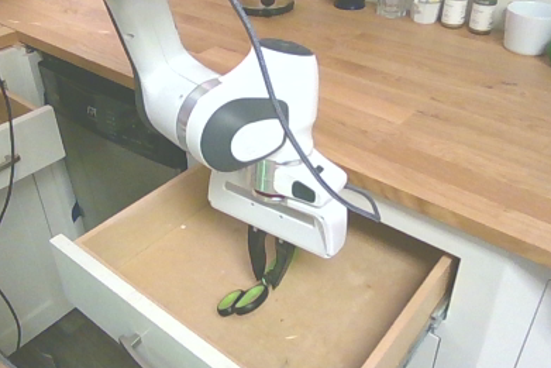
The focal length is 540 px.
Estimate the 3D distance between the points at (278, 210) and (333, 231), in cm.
8.0
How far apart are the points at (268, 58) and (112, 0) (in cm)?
17.2
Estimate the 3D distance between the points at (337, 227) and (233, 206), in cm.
15.5
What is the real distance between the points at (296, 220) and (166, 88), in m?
0.231
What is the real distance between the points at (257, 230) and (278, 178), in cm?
12.4
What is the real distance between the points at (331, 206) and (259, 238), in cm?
13.6
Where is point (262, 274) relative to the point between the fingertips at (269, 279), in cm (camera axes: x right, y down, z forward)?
-1.0, -0.9, -0.3
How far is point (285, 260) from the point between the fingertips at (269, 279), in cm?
5.6
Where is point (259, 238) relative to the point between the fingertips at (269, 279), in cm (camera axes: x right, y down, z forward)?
-1.4, -6.5, -3.5
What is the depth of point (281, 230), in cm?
69.9
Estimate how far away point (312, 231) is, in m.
0.669
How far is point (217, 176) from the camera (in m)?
0.735
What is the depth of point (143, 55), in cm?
58.8
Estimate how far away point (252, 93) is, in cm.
56.8
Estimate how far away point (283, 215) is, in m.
0.687
